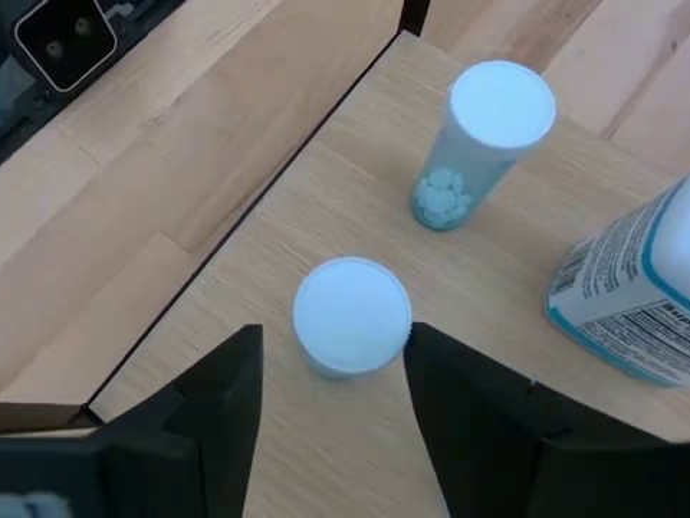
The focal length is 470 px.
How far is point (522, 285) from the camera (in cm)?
16.4
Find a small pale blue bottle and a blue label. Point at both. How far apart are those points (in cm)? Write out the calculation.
Small pale blue bottle: at (354, 315), depth ≈ 10.0 cm
Blue label: at (667, 281), depth ≈ 10.8 cm
Offset across the image ≈ 7.5 cm
Depth offset = 10.8 - 10.0 = 0.8 cm
Total distance = √(offset across the image² + depth offset²) = √(7.5² + 0.8²) = 7.5 cm
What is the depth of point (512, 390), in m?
0.071
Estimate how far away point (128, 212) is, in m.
0.229
